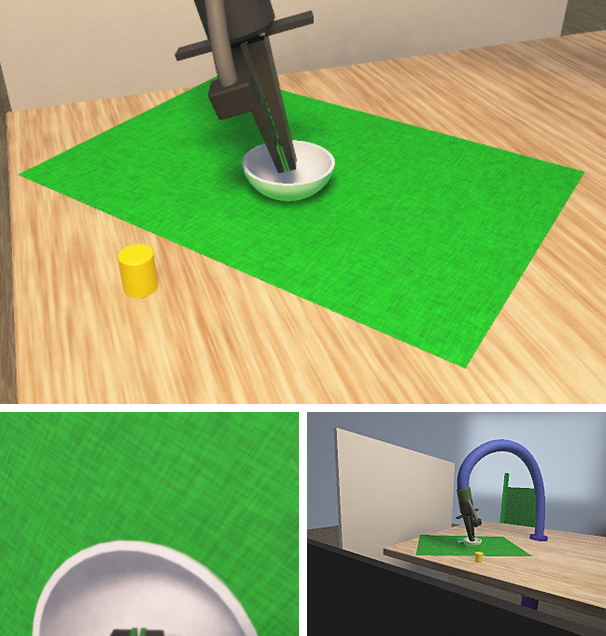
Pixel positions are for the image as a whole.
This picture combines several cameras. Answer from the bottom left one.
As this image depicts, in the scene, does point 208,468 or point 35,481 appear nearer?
point 208,468

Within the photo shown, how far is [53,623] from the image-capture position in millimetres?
102

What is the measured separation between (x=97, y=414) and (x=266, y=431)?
70 millimetres

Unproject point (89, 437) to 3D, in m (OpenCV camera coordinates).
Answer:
(-0.026, -0.038, 0.117)

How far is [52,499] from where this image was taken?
0.13 m

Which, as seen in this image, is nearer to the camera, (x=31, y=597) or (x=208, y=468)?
(x=208, y=468)

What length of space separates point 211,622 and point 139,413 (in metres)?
0.09

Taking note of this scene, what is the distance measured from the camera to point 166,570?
3.96 inches

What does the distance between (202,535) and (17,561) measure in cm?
9.7

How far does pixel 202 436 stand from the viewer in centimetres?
10.0

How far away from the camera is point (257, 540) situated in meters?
0.10

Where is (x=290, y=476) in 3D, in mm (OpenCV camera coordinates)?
(49, -17, 90)

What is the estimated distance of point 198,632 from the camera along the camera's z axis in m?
0.10

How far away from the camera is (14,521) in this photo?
0.448ft

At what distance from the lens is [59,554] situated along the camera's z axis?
5.05 inches

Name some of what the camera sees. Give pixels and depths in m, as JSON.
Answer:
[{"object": "bowl", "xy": [140, 600], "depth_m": 0.110}]

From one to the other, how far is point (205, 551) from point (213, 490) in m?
0.02
